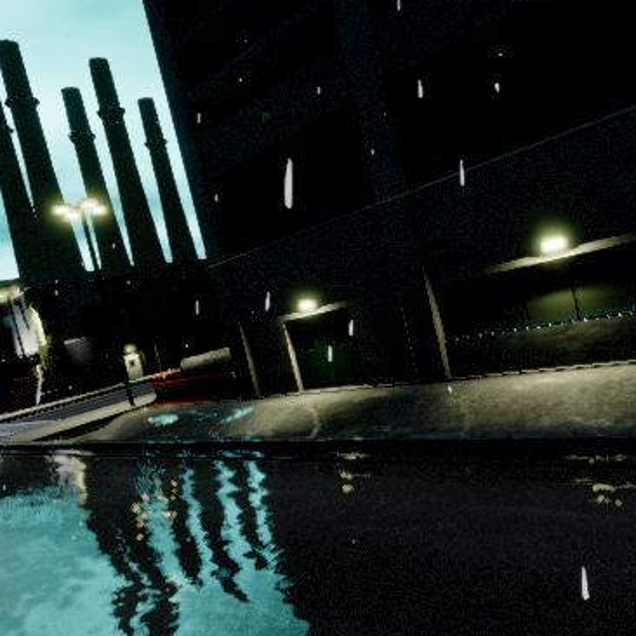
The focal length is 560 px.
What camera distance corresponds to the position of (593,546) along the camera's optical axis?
16.7 feet

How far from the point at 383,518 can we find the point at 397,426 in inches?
221

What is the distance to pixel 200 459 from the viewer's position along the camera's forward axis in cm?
1298

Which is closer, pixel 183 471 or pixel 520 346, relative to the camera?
pixel 183 471

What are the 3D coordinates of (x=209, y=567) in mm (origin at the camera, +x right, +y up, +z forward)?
(-1332, -3112, 6755)

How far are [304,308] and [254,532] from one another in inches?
434

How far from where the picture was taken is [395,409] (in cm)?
1353

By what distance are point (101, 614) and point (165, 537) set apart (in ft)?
6.63

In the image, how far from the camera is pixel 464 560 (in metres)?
5.42

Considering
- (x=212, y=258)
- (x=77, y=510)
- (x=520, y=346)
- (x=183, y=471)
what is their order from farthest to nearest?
1. (x=212, y=258)
2. (x=520, y=346)
3. (x=183, y=471)
4. (x=77, y=510)

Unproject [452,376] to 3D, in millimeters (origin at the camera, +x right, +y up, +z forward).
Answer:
(3676, -1631, 14879)

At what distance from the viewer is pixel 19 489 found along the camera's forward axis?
47.9 ft

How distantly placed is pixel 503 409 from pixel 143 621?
26.5 feet

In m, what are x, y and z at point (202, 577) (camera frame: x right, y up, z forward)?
(-1.37, -3.12, 6.50)

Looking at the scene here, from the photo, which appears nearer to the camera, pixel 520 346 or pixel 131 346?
pixel 520 346

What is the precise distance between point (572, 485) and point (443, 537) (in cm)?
183

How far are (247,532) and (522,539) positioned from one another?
377cm

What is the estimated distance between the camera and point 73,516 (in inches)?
417

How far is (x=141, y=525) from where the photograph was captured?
906 centimetres

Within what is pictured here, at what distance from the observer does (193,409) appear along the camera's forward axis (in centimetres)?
2187

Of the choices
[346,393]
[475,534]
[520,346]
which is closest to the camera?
[475,534]

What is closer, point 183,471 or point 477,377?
point 183,471

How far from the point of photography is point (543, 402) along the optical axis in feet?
35.2
